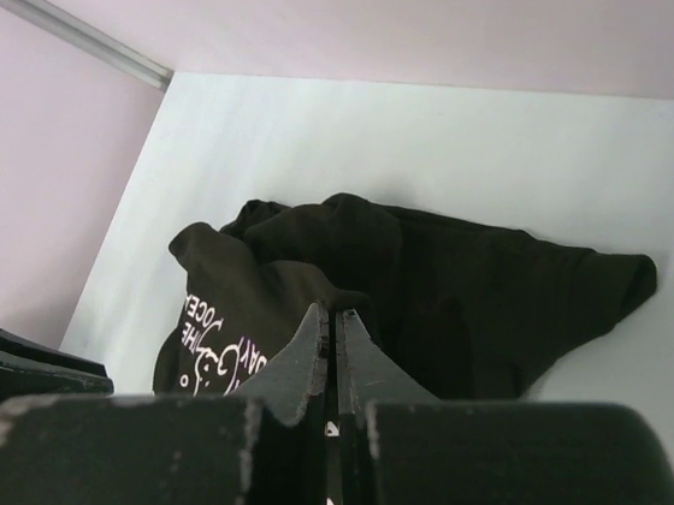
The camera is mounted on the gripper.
the fabric at <453, 293>-pixel <650, 304> closer to camera: Pixel <650, 304>
line length the fabric at <453, 293> to pixel <510, 196>: 5.6 cm
depth to pixel <398, 332>: 21.6 cm
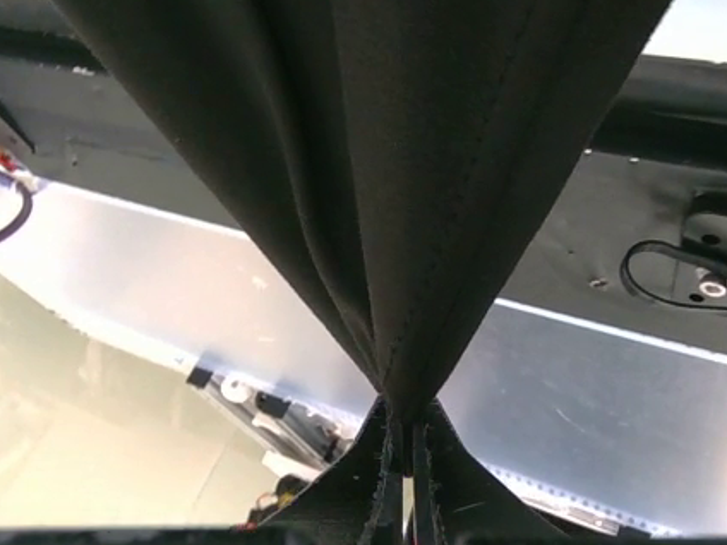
line length pixel <167, 184> to pixel <523, 436>: 33.6 cm
depth to pixel <523, 436>: 54.1 cm
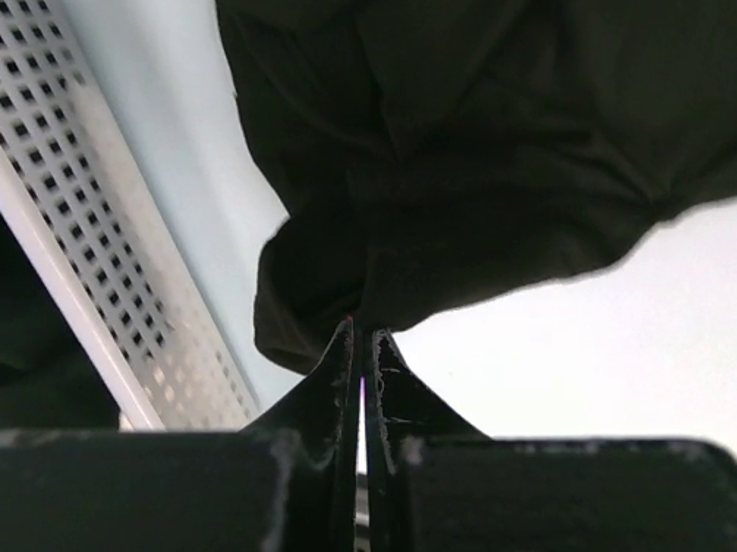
line length the black fabric at <482, 129> to pixel <134, 265>: 16.5 cm
depth to pixel <69, 237>: 21.8 cm
